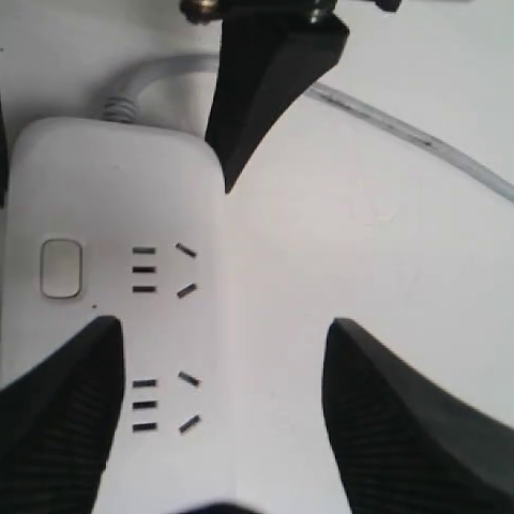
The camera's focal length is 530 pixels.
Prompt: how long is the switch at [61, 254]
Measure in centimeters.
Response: 1.8 centimeters.

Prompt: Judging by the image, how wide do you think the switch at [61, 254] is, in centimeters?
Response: 1.2 centimeters.

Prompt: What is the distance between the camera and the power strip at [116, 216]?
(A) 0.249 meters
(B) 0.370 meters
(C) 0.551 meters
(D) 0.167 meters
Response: (D) 0.167 meters

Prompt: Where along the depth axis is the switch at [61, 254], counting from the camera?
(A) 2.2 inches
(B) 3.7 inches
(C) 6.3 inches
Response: (C) 6.3 inches

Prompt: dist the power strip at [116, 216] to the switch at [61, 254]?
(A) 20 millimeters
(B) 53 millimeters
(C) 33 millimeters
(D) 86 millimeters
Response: (A) 20 millimeters

